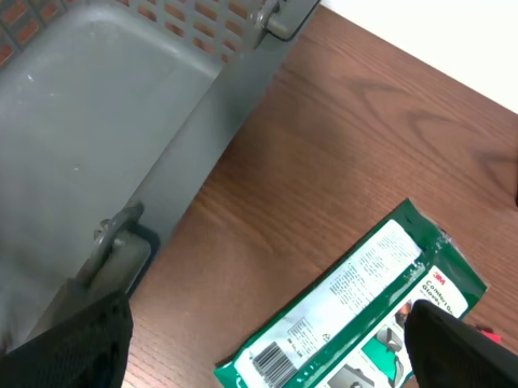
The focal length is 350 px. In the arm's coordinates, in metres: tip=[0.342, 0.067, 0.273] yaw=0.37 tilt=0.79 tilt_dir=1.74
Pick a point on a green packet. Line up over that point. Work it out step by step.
Green packet: pixel (329, 345)
Spot straight below the gripper: (207, 310)
Offset right in the image ≈ 0.124 m
Offset up in the image ≈ -0.032 m
Image right, in the arm's axes = (cos(yaw), sin(yaw)) = (cos(0.37), sin(0.37)) = (0.932, 0.362)
Image up, in the arm's axes = (-sin(yaw), cos(yaw)) = (-0.362, 0.932)
Move = offset right * image right + offset up * image up = 0.124 * (0.932, 0.362) + (-0.032) * (-0.362, 0.932) = (0.127, 0.015) m
New position = tip + move = (0.342, 0.067) + (0.127, 0.015) = (0.469, 0.082) m
Distance to move = sqrt(0.127^2 + 0.015^2) = 0.128 m
Lined up before the move (within 0.02 m)? 0.128 >= 0.02, so no
